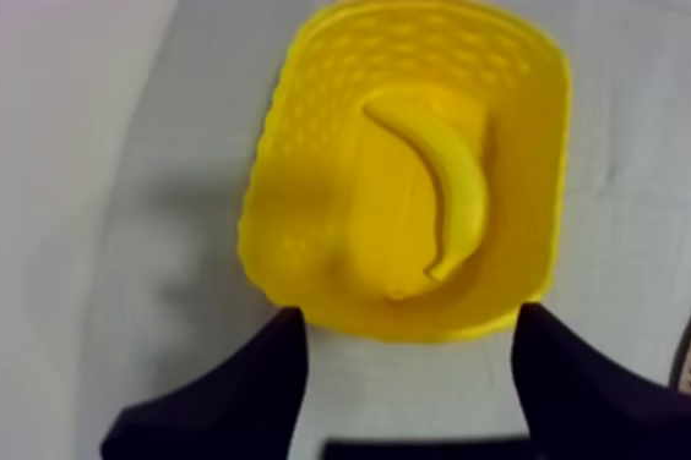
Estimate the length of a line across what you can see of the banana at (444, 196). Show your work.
Real size ≈ 14.3 cm
Edges: (410, 104), (467, 258)
Apparent size = √((467 − 410)² + (258 − 104)²) = 164 px
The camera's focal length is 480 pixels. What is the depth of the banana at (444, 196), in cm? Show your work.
Distance from the camera = focal length × real size ÷ apparent size = 480 × 14.3 ÷ 164 = 41.9 cm
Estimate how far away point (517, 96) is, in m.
0.36
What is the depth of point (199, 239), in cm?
40.9
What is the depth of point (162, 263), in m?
0.41
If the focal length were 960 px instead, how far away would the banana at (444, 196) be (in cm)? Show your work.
Distance from the camera = focal length × real size ÷ apparent size = 960 × 14.3 ÷ 164 = 83.7 cm
